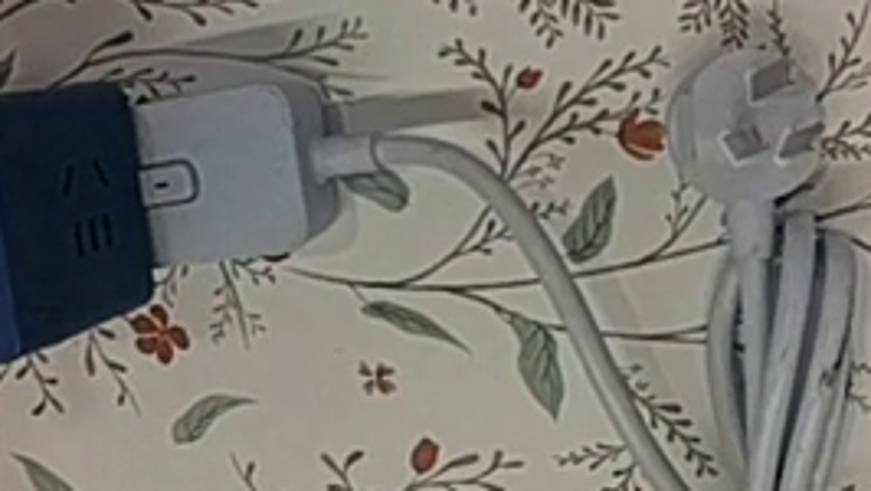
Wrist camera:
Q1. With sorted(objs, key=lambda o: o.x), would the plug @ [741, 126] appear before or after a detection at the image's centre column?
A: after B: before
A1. A

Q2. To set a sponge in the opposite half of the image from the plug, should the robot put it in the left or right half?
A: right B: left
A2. B

